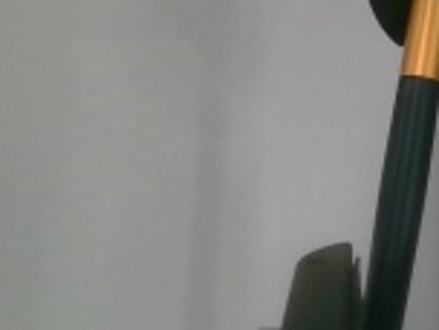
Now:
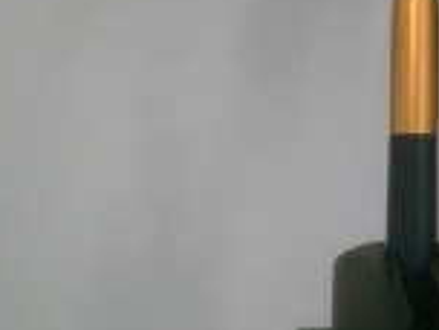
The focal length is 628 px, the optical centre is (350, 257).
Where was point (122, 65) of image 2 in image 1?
[57, 53]
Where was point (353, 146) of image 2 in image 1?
[321, 122]
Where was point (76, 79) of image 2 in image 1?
[7, 74]
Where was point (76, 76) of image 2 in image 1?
[7, 71]
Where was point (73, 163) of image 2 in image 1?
[13, 170]
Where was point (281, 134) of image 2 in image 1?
[240, 116]
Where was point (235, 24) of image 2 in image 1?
out of view
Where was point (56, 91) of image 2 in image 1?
out of view
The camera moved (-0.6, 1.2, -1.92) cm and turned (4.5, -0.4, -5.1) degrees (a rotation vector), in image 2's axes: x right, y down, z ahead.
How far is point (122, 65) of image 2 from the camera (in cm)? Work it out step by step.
Same point in image 1: (57, 53)
Lens distortion: small
Without the rotation = (57, 53) rotated by (-4.5, 0.4, 5.1) degrees = (86, 83)
Disparity in x = 86 - 122 = -36 px
Pixels from centre = 86 - 350 = -264 px
Depth = (focal length × move right - pixels from centre × move ahead) / disparity = (628 × (-0.6) - (-264) × (-1.92)) / (-36) = (-376.8 - 506.88) / (-36) = -883.68 / (-36) = 24.5 cm
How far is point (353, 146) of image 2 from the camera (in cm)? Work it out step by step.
Same point in image 1: (321, 122)
Lens distortion: small
Without the rotation = (321, 122) rotated by (-4.5, 0.4, 5.1) degrees = (336, 171)
Disparity in y = 171 - 146 = 25 px
Pixels from centre = 171 - 257 = -86 px
Depth = (focal length × move down - pixels from centre × move ahead) / disparity = (628 × 1.2 - (-86) × (-1.92)) / 25 = (753.6 - 165.12) / 25 = 588.48 / 25 = 23.5 cm
